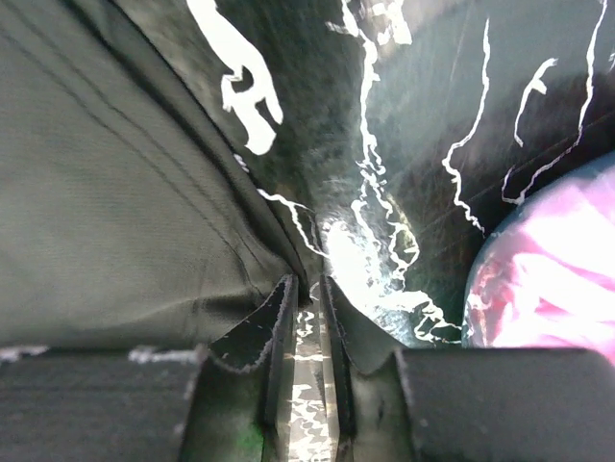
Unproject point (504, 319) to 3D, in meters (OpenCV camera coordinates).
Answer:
(0.064, 0.028, 0.123)

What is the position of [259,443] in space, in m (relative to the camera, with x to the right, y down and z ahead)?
(-0.009, 0.036, 0.065)

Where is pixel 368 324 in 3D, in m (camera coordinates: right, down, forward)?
(0.014, 0.023, 0.095)

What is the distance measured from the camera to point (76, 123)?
94 mm

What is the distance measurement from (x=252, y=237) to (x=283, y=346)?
5.0 cm

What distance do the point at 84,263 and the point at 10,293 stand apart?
30 mm

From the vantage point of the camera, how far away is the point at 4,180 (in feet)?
0.329

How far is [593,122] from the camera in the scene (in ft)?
0.413

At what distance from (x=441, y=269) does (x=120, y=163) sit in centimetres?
13.3

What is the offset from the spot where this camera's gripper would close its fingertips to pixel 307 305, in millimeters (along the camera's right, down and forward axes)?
(0, 12, 17)

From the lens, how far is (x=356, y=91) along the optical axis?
10.3 cm

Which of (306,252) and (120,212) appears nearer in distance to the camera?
(120,212)

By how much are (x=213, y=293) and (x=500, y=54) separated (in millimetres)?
124

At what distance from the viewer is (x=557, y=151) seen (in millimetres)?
132

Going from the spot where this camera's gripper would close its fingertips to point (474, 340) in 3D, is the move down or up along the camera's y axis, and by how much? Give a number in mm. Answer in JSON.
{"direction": "down", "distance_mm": 21}

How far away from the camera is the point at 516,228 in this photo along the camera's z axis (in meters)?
0.129

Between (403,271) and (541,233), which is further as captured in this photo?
(403,271)

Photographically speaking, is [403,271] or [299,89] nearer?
[299,89]

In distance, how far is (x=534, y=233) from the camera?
0.125 m

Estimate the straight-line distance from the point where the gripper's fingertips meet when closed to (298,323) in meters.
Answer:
0.034

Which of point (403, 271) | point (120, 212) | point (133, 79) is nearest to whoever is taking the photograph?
point (133, 79)

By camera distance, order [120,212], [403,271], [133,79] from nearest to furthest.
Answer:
[133,79] → [120,212] → [403,271]

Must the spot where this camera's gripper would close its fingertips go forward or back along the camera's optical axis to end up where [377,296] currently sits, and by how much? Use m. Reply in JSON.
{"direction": "forward", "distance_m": 0.022}

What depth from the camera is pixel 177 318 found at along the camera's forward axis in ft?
0.504

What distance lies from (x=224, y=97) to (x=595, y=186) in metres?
0.116

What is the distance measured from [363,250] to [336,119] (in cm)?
5.8

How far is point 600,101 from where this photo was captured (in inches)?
4.74
